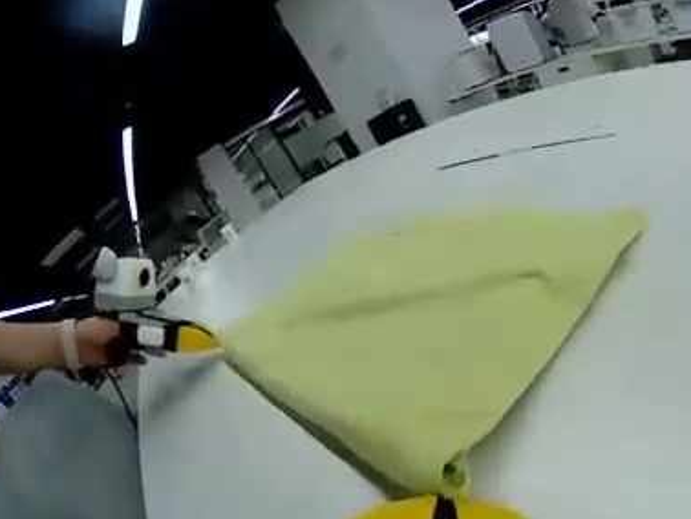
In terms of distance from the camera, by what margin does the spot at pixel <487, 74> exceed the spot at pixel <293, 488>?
The spot at pixel <487, 74> is farther by 2.149 m.
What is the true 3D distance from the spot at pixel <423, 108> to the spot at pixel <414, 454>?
I get 2.935 m.
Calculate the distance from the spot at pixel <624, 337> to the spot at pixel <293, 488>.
They're about 0.173 m apart.
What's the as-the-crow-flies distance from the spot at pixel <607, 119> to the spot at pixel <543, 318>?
Just about 0.402 m.
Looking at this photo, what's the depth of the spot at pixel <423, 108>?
Looks like 2.743 m.
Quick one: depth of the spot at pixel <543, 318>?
Somewhere near 0.155 m.
